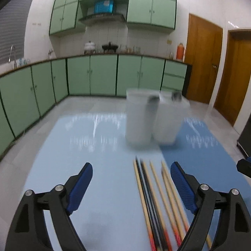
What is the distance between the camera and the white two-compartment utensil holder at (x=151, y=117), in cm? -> 25.9 cm.
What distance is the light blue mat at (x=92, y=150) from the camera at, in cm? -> 27.5 cm.
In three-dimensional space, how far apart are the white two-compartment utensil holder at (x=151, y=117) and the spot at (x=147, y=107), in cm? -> 3.2 cm.
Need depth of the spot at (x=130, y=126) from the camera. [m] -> 0.275 m.
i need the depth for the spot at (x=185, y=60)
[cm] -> 192.6 cm.
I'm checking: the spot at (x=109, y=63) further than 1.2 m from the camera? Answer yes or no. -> Yes.
